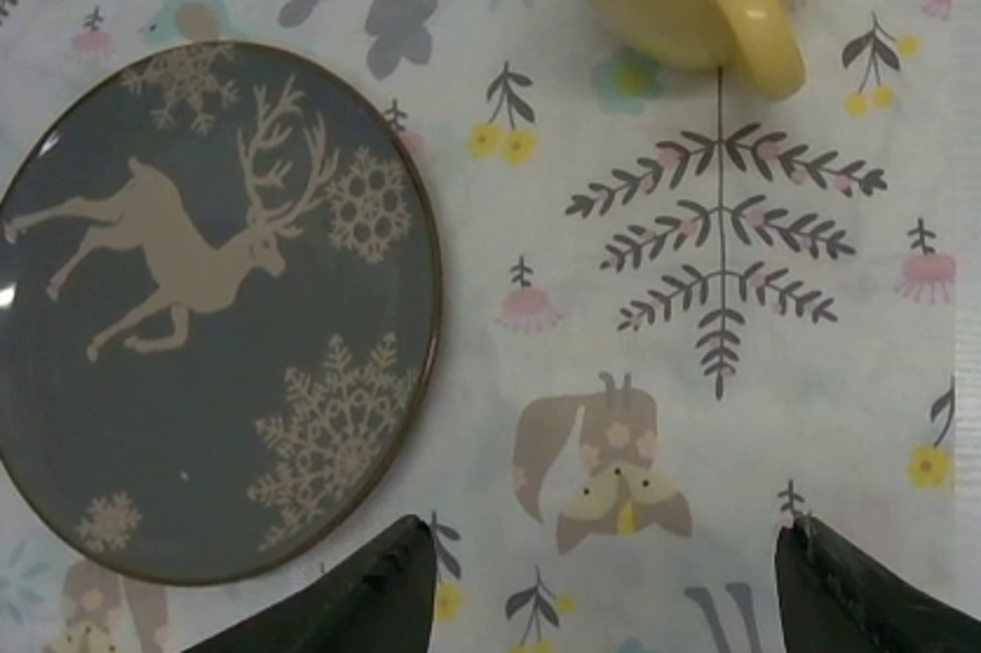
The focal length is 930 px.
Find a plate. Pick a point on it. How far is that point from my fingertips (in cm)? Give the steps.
Where the fingertips would meet: pixel (605, 537), depth ≈ 14.9 cm
Plate: pixel (207, 292), depth ≈ 37.0 cm
Forward = object depth - fingertip depth = 37.0 - 14.9 = 22.1 cm
Right of the fingertips ≈ -16.3 cm
Down from the fingertips ≈ -6.3 cm
Distance = √(forward² + right² + down²) = √(22.1² + (-16.3)² + (-6.3)²) = 28.2 cm
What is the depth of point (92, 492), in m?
0.369
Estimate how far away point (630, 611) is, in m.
0.324
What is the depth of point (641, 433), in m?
0.327
